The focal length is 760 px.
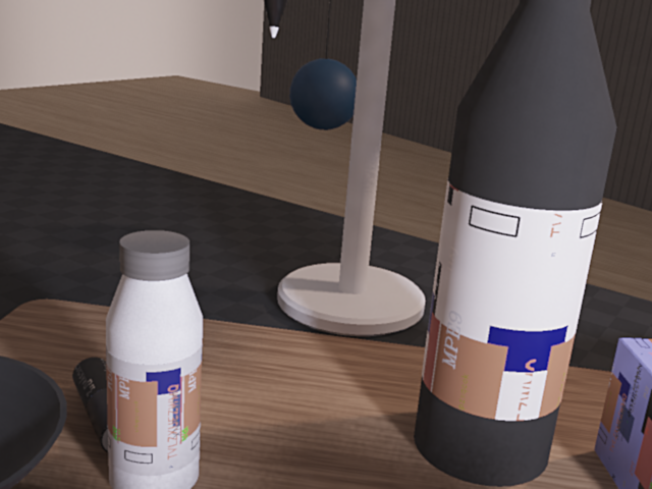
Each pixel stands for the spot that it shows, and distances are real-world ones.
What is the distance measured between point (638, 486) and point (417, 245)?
394mm

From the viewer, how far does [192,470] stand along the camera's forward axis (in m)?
0.374

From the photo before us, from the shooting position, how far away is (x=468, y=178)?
1.170 ft

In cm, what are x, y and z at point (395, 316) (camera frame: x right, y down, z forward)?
(5.0, 5.2, 55.0)

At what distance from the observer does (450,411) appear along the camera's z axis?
1.278ft

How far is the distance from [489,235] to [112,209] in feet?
1.683

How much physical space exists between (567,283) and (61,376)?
300 millimetres

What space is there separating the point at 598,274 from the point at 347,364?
2.381 meters

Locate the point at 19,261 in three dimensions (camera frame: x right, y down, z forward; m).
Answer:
(-0.248, 0.014, 0.631)

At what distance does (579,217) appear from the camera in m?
0.348

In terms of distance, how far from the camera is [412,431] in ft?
1.430

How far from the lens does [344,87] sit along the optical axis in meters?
0.595

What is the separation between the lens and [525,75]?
335 millimetres

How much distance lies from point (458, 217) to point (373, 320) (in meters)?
0.191

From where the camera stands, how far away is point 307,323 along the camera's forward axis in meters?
0.550

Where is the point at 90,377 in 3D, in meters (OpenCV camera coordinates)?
(-0.130, 0.074, 0.429)

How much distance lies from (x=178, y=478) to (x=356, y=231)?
249 mm

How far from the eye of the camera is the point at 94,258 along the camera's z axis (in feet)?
2.131
